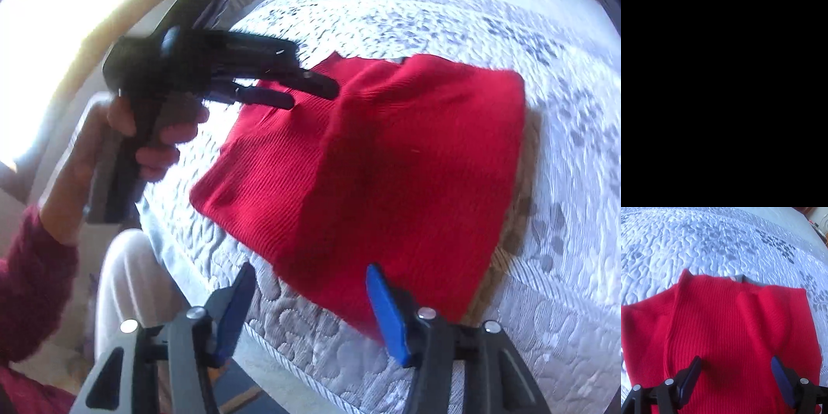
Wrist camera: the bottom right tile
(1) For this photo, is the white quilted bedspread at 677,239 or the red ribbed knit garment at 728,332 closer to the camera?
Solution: Closer: the red ribbed knit garment
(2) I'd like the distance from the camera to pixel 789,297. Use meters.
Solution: I'd estimate 0.208 m.
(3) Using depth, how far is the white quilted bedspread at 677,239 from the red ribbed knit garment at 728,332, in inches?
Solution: Looks like 9.2 in.
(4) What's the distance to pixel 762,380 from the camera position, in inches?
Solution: The camera is 5.2 in from pixel 762,380.
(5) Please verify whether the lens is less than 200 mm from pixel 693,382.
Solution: Yep
